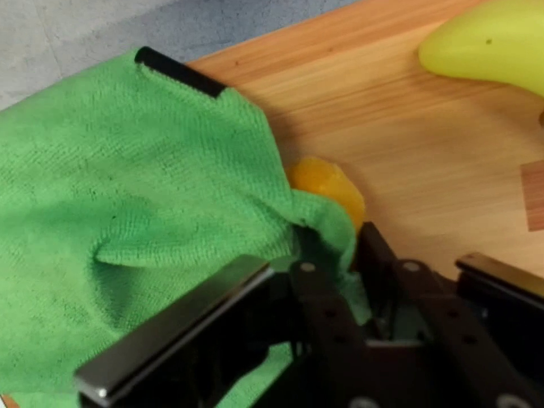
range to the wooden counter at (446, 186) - 18.4 centimetres
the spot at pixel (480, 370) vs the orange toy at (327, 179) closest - The spot at pixel (480, 370)
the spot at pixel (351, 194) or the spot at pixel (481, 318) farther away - The spot at pixel (351, 194)
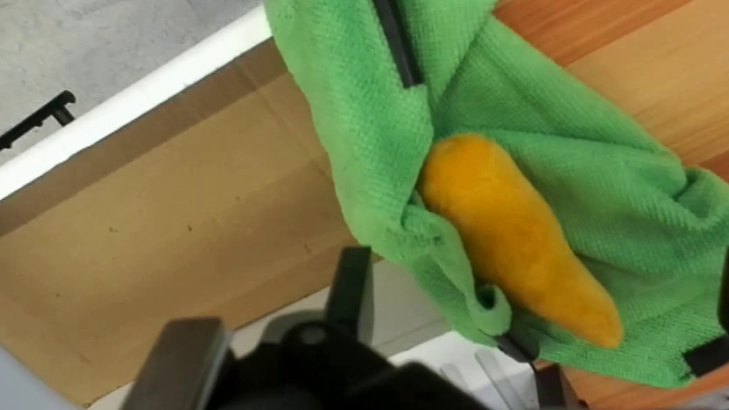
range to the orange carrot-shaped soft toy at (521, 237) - 22.1 centimetres
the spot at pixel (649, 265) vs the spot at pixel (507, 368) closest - The spot at pixel (649, 265)
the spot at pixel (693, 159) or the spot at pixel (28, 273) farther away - The spot at pixel (28, 273)
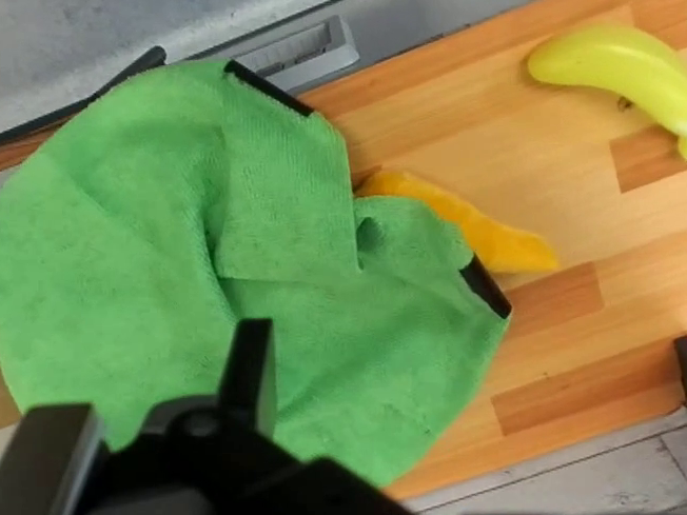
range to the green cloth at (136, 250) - 40.2 centimetres
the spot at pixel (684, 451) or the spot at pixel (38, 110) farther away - The spot at pixel (38, 110)
